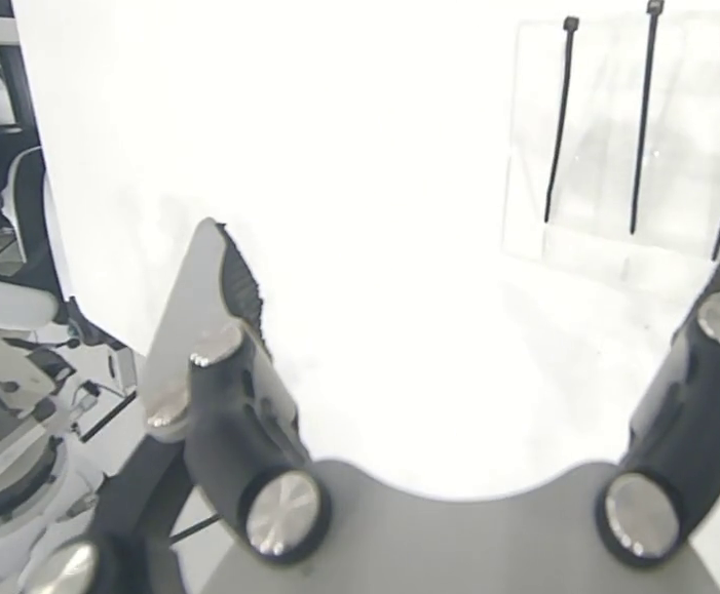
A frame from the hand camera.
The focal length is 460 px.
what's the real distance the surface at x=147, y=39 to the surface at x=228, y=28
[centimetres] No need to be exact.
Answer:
10
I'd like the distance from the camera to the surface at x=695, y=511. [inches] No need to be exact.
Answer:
2
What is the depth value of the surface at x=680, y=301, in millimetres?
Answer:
168
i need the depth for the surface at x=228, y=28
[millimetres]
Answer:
316
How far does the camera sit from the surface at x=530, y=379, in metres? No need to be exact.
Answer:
0.25
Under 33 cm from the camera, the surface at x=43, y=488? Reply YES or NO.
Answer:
NO.
